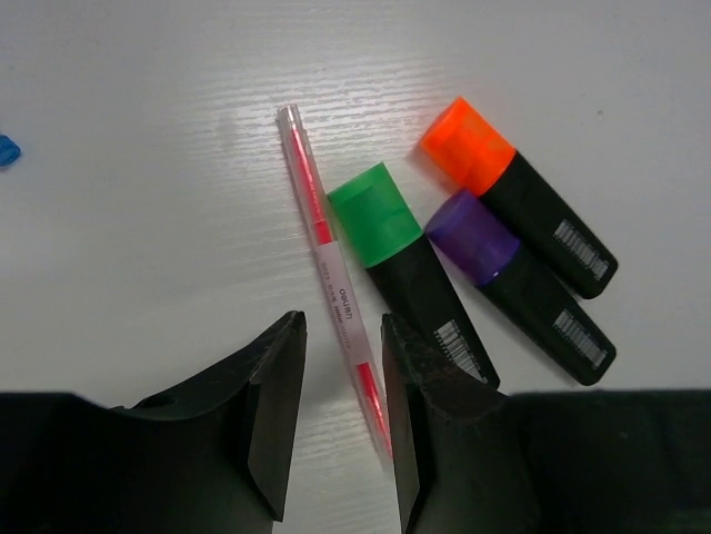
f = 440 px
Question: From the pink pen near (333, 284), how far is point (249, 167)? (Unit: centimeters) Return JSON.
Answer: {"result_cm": 5.5}

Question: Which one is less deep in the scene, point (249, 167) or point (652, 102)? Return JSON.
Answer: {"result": "point (249, 167)"}

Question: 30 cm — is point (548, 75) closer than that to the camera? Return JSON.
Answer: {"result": true}

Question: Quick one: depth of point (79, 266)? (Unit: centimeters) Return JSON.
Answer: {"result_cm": 15.1}

